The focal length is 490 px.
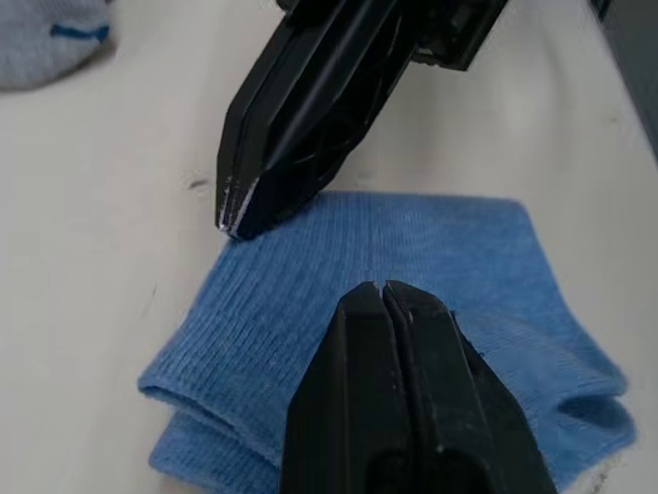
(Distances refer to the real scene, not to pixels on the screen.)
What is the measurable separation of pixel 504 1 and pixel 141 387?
0.398ft

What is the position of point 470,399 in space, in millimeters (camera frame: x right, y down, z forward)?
(18, 19, 62)

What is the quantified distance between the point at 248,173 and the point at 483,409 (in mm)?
74

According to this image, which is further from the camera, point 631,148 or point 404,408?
point 631,148

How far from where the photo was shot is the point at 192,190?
173 mm

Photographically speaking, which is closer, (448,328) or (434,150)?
(448,328)

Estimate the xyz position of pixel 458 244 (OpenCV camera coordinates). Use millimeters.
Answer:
(33, -1, 126)

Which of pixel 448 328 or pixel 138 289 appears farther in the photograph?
pixel 138 289

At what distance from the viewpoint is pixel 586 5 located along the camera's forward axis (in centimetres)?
22.7

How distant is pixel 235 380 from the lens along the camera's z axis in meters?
0.094

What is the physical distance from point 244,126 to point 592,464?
10.5cm

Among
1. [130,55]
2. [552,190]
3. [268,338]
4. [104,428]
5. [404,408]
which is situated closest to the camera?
[404,408]

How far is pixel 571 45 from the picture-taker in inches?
8.23

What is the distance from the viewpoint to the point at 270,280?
11.1cm

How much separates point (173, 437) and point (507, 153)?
13.8 centimetres

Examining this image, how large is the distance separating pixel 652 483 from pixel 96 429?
0.438 ft

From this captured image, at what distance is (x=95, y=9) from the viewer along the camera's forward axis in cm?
22.1

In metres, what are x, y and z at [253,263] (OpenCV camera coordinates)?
(-0.017, 0.004, 0.112)

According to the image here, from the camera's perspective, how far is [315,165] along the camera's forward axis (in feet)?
0.393

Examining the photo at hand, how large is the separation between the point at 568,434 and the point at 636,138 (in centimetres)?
12.5

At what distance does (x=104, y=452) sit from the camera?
0.123 meters

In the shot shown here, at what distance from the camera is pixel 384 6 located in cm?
11.2

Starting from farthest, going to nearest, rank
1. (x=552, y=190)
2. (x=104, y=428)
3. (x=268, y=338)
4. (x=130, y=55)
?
(x=130, y=55), (x=552, y=190), (x=104, y=428), (x=268, y=338)
